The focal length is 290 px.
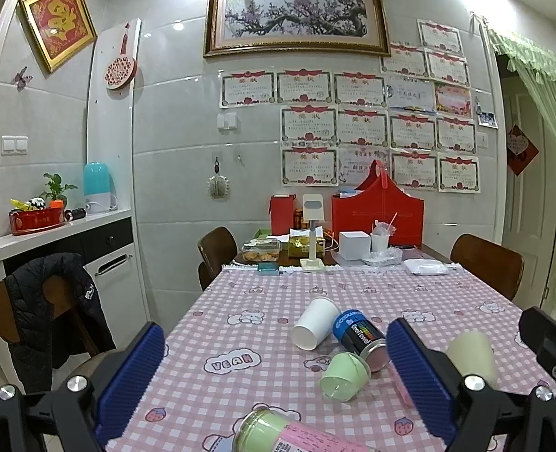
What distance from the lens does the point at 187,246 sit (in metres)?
1.471

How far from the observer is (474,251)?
0.934 metres

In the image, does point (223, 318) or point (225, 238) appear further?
point (225, 238)

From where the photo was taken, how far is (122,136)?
137.0 cm

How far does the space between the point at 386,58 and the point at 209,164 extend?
1.079m

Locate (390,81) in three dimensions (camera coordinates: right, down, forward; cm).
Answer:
(57.1, -74.0, 123.7)

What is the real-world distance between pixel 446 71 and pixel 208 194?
146.1 cm

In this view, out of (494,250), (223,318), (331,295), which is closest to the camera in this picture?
(223,318)

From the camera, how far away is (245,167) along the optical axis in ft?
4.514

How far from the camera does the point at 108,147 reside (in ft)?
4.530

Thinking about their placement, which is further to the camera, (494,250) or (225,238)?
(225,238)

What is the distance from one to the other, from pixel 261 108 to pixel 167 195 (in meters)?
0.659

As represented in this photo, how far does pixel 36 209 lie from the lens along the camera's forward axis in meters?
0.841

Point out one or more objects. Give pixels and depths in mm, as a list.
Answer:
- small green cup (343, 375): 322 mm
- cream cup (471, 354): 294 mm
- white paper cup (313, 322): 460 mm

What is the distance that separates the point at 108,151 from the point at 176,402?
1.507 meters

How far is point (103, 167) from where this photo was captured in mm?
1322

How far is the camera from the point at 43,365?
56.9cm

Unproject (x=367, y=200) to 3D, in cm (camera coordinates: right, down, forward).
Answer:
(37.6, -11.0, 115.0)
